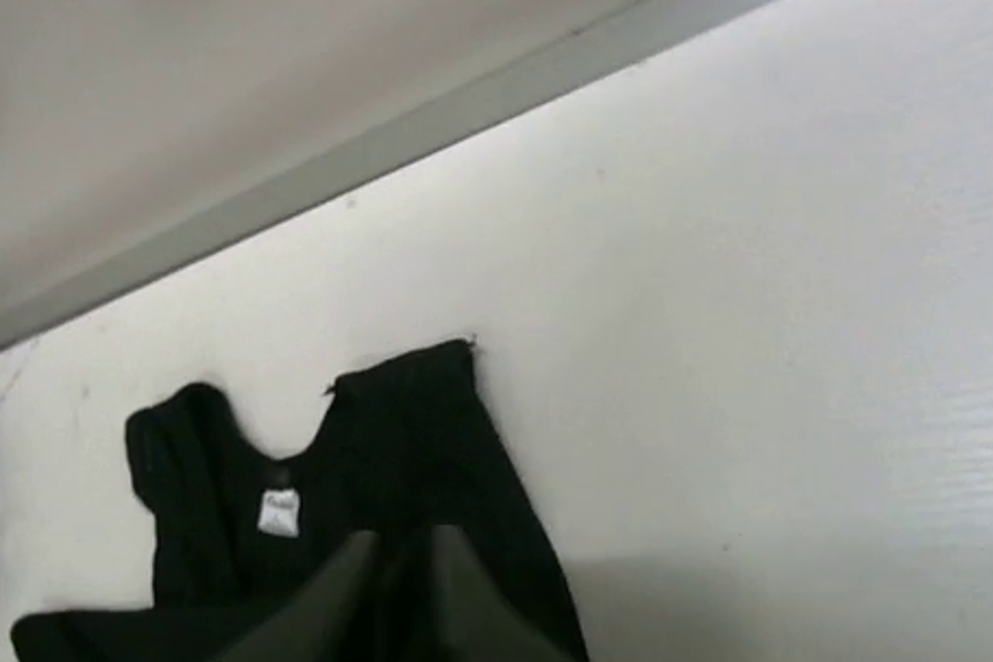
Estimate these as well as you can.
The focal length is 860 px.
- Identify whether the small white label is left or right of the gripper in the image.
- Left
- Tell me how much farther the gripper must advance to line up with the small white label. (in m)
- 0.130 meters
